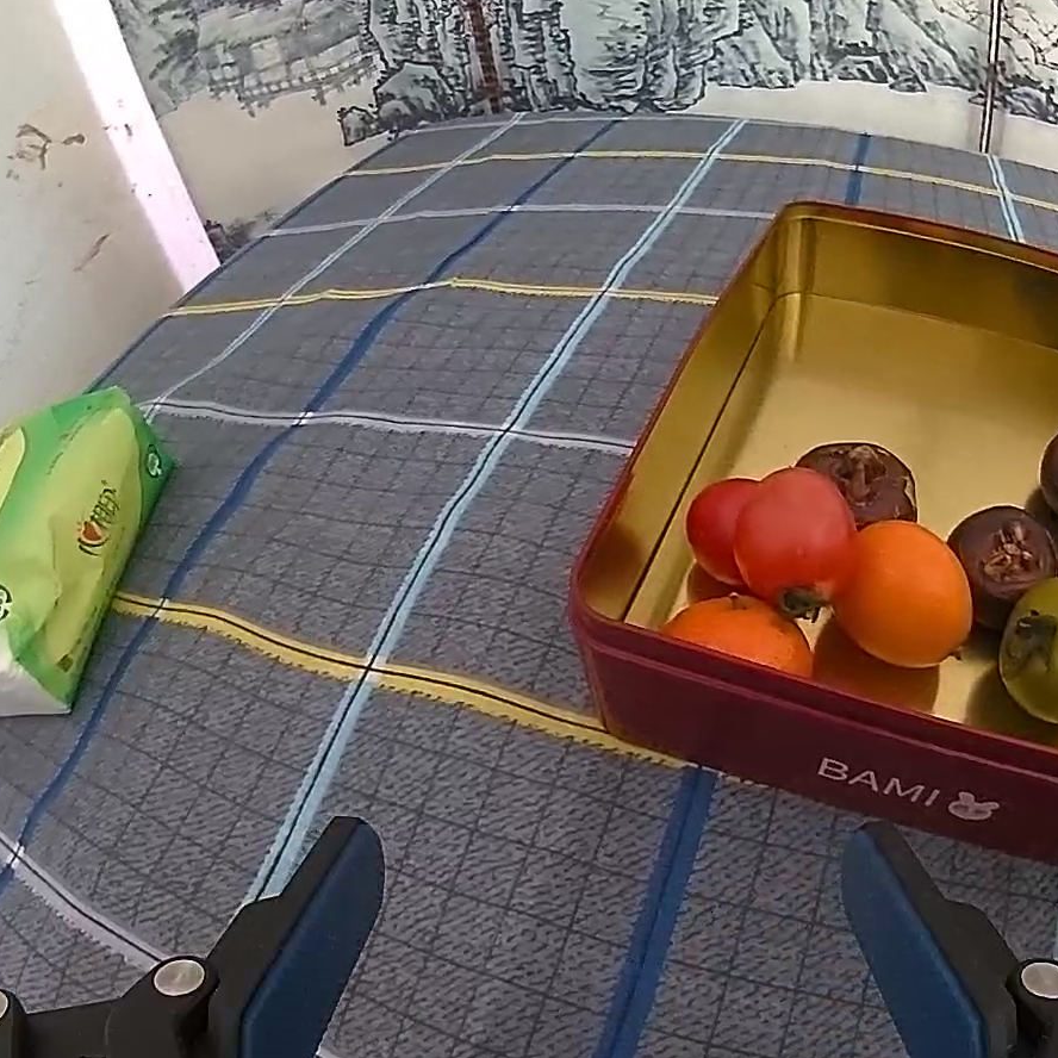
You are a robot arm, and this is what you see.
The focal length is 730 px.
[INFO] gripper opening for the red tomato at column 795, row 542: 3 centimetres.
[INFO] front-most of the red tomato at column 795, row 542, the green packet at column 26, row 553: The red tomato.
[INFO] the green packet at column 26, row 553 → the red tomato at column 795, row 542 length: 26 centimetres.
